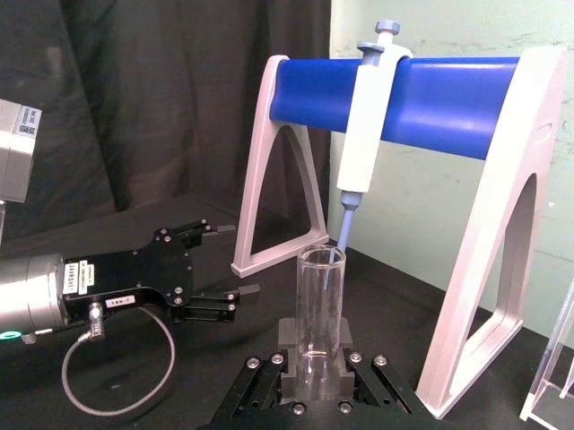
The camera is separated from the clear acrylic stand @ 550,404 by 29 cm.
